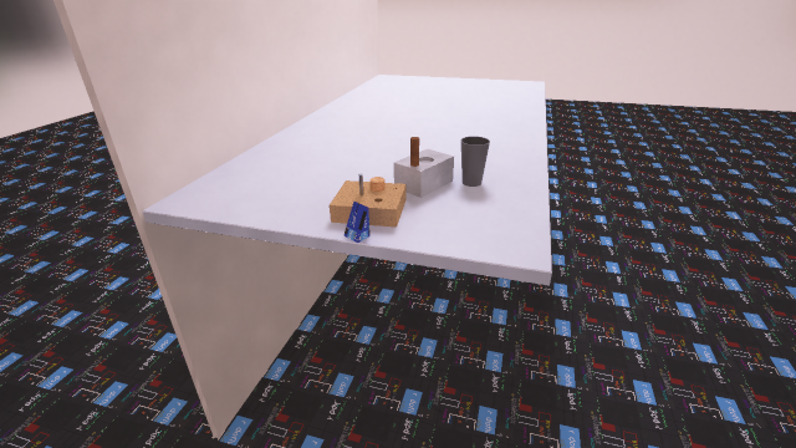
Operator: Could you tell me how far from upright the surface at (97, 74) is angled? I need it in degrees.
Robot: 0
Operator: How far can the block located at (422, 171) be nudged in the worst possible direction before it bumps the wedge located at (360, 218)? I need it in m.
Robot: 0.20
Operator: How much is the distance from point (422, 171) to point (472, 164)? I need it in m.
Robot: 0.13
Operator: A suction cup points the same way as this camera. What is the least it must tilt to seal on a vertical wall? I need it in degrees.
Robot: 30
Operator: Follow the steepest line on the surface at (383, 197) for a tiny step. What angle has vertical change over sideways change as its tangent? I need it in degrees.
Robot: 1
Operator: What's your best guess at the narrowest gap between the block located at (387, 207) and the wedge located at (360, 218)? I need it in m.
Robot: 0.02
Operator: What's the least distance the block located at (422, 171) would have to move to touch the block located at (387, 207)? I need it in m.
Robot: 0.03
